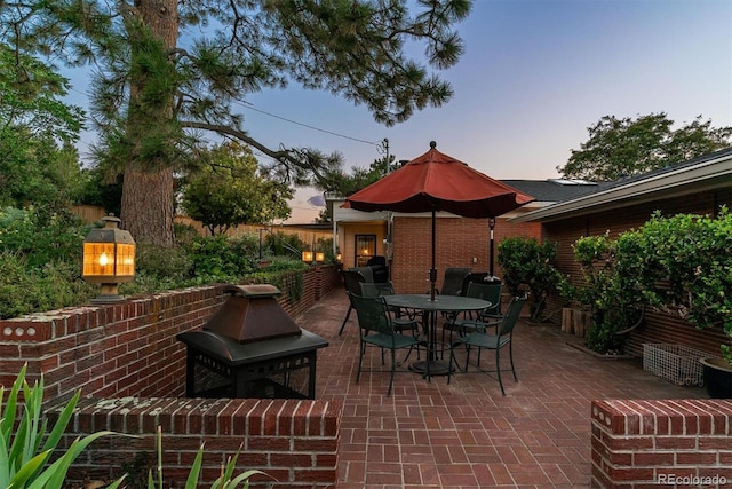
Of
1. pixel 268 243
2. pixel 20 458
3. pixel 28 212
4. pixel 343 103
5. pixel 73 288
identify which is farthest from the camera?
pixel 268 243

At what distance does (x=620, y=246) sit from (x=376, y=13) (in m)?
4.09

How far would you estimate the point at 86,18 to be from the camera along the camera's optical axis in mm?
3508

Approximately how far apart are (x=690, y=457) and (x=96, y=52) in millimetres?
5734

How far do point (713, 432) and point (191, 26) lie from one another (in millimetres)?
8279

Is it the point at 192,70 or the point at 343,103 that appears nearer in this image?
the point at 192,70

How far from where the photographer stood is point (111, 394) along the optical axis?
2.07 meters

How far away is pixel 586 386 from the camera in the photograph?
11.4ft

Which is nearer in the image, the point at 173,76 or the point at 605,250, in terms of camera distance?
the point at 173,76

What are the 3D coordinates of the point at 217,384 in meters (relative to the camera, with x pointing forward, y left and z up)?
(2.93, 1.24, -1.17)

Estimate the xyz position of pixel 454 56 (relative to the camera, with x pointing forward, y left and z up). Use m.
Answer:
(4.91, -1.25, 2.63)

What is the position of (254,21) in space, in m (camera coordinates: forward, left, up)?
(5.54, 1.77, 3.54)

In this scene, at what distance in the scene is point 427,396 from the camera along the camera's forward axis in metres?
3.19

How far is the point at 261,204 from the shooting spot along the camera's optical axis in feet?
53.5

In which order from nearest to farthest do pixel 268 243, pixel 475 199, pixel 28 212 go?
pixel 475 199 → pixel 28 212 → pixel 268 243

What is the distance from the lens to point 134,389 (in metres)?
2.27

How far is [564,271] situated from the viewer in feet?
22.6

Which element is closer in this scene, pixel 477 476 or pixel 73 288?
pixel 477 476

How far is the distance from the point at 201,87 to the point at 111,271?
2.65 m

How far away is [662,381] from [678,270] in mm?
1342

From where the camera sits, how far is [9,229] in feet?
11.7

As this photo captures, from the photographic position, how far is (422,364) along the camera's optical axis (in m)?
4.02

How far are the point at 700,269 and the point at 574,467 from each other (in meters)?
2.11
